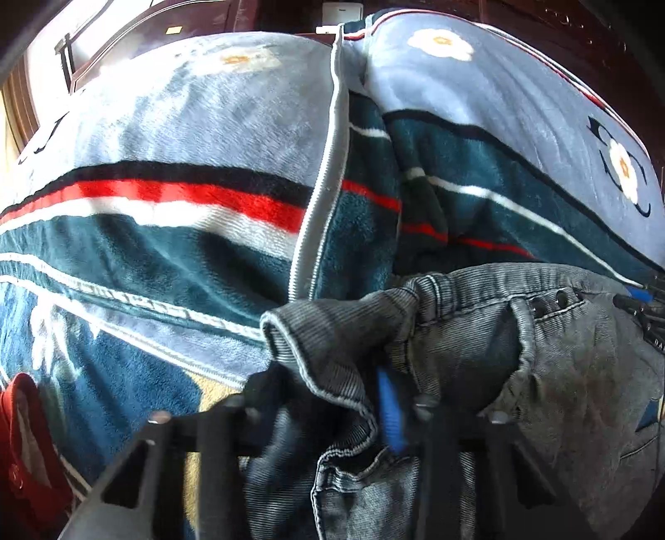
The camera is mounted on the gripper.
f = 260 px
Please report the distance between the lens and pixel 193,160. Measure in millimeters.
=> 96 mm
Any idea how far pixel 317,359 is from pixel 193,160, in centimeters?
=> 10.2 cm
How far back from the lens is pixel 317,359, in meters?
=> 0.078 m
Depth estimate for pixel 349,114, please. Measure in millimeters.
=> 119 mm
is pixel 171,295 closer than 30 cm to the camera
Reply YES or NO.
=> YES
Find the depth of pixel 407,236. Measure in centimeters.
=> 13.0 cm
